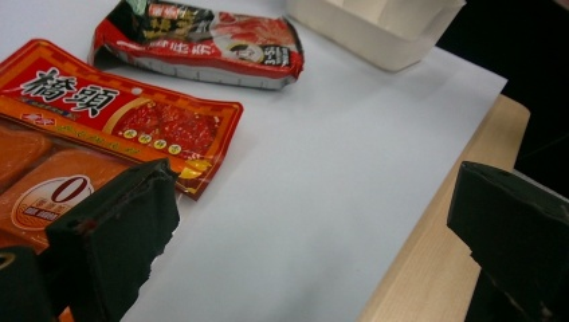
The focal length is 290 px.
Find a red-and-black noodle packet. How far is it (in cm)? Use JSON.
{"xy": [208, 40], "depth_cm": 29.3}
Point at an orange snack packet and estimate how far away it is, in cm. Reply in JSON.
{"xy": [101, 128], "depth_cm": 20.5}
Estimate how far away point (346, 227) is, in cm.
20.4
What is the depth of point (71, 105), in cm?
21.6
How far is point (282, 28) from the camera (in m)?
0.34
